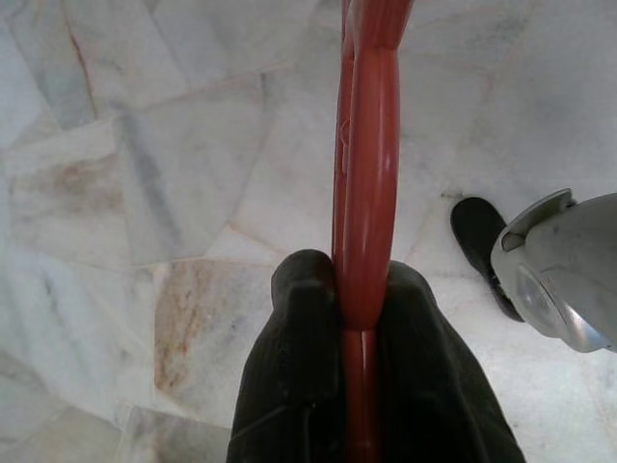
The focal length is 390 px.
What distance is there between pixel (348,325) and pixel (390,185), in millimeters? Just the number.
26
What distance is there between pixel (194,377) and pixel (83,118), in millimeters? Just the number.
628
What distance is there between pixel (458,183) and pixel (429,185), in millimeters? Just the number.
44
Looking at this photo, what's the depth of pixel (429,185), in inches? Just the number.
25.2
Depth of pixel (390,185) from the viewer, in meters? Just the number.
0.067
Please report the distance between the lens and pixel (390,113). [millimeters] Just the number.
66
